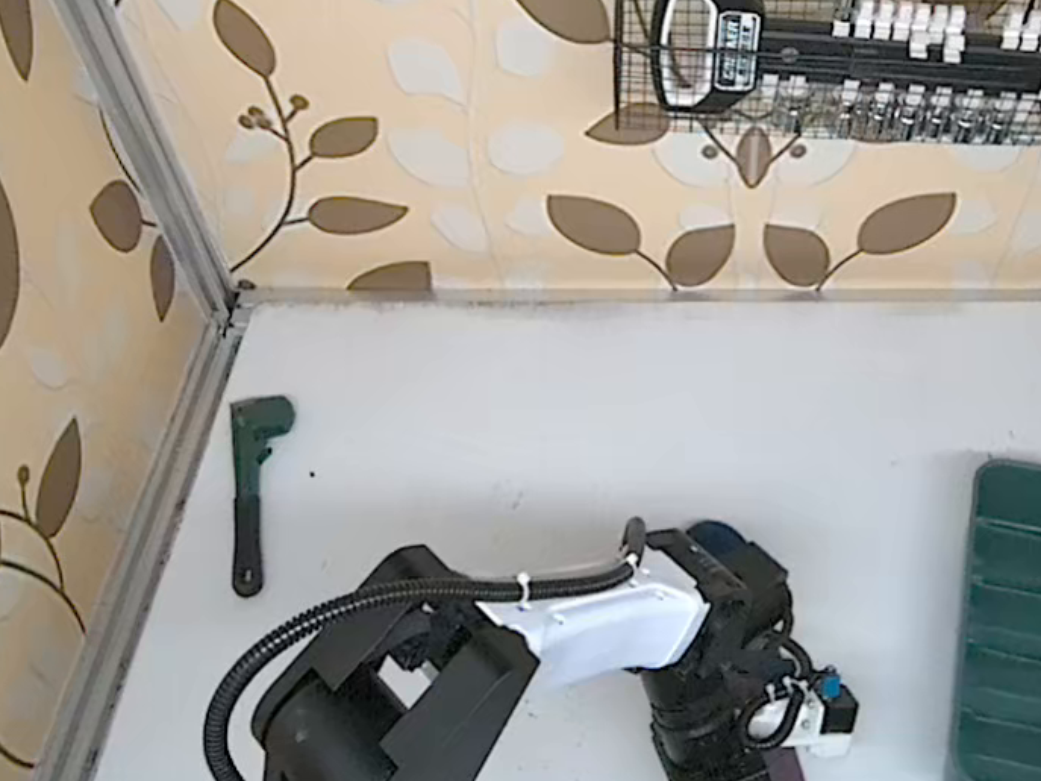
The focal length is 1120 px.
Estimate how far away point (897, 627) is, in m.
0.963
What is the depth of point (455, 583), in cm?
54.3
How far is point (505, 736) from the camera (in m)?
0.529
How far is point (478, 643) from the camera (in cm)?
51.2
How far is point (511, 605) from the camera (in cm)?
55.2
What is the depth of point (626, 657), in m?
0.628
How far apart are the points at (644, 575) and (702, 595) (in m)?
0.040
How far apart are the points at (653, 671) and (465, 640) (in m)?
0.164
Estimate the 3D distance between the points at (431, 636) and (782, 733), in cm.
31.7
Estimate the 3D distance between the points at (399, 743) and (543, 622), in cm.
9.0
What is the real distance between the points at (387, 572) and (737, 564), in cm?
31.3
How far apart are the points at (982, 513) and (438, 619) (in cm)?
55.1
